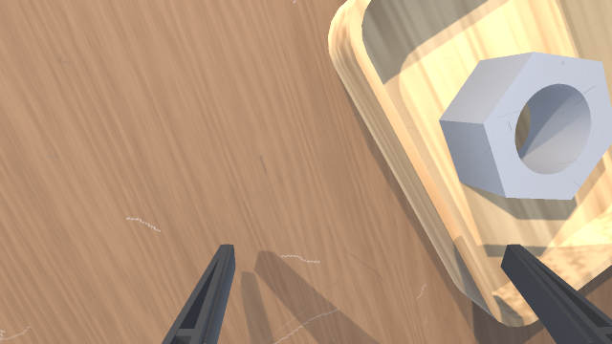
Please tell me the depth of the nut at x=553, y=131 as seen from the camera. Answer in millimeters.
Answer:
111
What distance separates the surface at x=406, y=59 from the camera (millimeters)?
Answer:
105
The surface at x=534, y=236 — depth (millimeters)?
Answer:
128
Estimate depth: the tray at x=424, y=87. Answer in millimeters.
Answer:
108
Find the distance between the surface at x=406, y=59 and the tray at x=424, y=87. Answer in millimeters.
Answer:
10
Find the real distance, not the image one, between the surface at x=294, y=313 and the nut at x=553, y=131. Answer in millimeters.
Answer:
100
From where this photo was taken, how far away is the surface at x=561, y=120 (millimeters)?
Answer:
107
